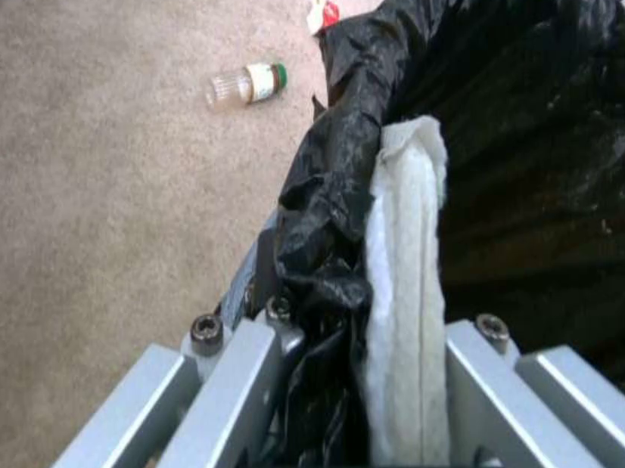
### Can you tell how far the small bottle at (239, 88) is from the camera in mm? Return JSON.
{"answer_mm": 704}

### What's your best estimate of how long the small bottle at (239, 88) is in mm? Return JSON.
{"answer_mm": 163}

